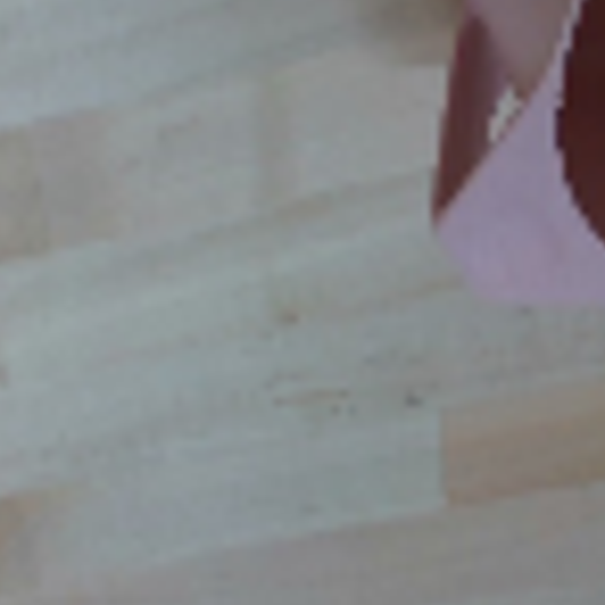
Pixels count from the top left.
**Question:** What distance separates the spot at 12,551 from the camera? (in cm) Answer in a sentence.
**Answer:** The depth of the spot at 12,551 is 41.0 cm.

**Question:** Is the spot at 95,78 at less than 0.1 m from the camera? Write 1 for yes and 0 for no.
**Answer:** 0

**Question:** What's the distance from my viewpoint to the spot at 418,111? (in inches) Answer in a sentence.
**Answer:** Looking through the camera, the spot at 418,111 is about 14.0 in away.

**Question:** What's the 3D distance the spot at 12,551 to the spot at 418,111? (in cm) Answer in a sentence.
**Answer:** The real-world distance between the spot at 12,551 and the spot at 418,111 is approximately 20.8 cm.

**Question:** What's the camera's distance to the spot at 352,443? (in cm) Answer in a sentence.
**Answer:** In camera coordinates, the spot at 352,443 has a depth of 40.3 cm.

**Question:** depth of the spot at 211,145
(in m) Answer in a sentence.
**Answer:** The estimated depth of the spot at 211,145 from the camera is 0.354 m.

